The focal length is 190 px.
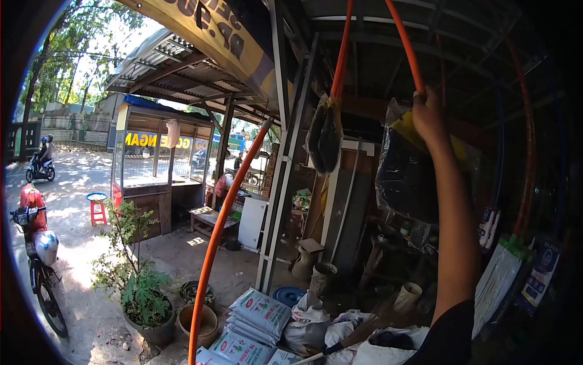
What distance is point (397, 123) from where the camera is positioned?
0.255 meters

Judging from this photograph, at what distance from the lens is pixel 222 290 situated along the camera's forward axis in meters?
1.843

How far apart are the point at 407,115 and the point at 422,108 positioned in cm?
3.4

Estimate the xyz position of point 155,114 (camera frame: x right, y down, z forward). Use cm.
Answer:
(-210.5, -107.8, 214.3)

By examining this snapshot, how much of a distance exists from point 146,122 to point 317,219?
296.4 cm

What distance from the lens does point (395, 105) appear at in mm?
256

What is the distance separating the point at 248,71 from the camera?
0.865 metres

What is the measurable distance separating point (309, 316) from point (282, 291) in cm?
59.9

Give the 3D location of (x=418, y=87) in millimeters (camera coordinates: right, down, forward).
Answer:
(240, -186, 262)

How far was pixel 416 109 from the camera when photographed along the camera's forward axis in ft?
0.777

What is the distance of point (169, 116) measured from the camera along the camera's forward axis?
2.363 meters

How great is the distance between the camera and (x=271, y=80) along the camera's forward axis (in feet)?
3.414

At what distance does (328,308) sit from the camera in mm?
1969

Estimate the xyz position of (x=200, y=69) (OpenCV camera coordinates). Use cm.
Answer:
(-115.1, -143.3, 179.0)

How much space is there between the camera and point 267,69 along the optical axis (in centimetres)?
95.9
